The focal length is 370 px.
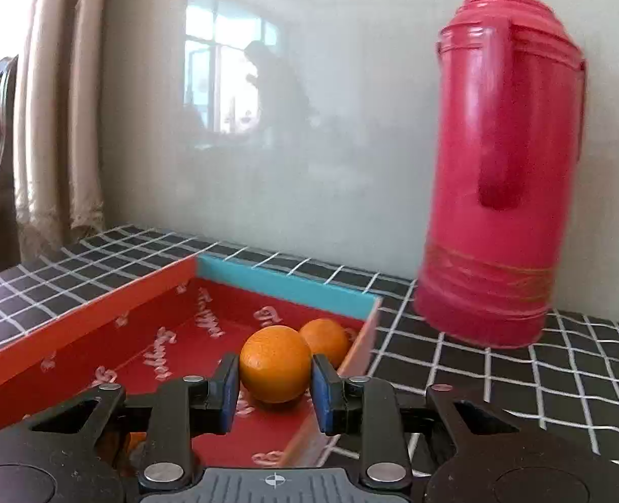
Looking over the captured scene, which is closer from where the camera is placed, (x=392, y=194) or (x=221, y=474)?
(x=221, y=474)

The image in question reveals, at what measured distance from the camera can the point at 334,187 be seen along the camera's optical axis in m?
0.511

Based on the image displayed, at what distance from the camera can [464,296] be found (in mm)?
329

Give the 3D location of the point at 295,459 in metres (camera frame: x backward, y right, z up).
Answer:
(-0.141, -0.004, -0.086)

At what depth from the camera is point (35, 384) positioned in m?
0.181

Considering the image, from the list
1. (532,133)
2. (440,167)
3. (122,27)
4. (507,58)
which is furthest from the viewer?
(122,27)

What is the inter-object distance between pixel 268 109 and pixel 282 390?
1.552 feet

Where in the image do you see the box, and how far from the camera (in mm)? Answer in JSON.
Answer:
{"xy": [73, 327], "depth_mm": 211}

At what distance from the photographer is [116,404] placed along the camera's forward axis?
7.5 centimetres

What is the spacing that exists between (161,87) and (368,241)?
17.20 inches

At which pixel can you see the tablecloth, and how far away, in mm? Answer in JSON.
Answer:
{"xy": [530, 388], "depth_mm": 260}

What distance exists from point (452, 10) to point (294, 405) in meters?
0.476

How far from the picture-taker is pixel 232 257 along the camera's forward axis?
19.80 inches

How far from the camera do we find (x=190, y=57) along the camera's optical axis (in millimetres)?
546

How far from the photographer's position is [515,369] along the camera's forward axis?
0.943ft

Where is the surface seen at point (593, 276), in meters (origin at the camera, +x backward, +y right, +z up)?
(-0.391, 0.371, -0.025)

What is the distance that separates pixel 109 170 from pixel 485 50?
688 mm

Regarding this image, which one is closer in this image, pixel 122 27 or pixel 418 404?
pixel 418 404

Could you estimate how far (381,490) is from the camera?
0.175ft
